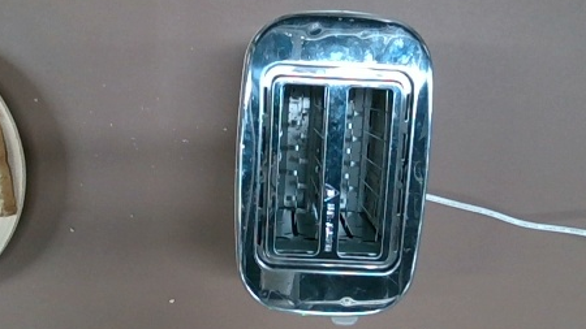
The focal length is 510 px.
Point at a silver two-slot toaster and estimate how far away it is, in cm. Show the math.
Pixel: (334, 128)
Opposite edges: (322, 313), (342, 12)
Size in pixels = √((342 - 322)² + (313 - 12)²) = 302 px
Physical size ≈ 24.6 cm
Depth = focal length × physical size / size in pixels = 510 × 24.6 / 302 = 41.5 cm
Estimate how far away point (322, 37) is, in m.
0.387
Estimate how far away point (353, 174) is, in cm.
50.2
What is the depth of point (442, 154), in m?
0.583
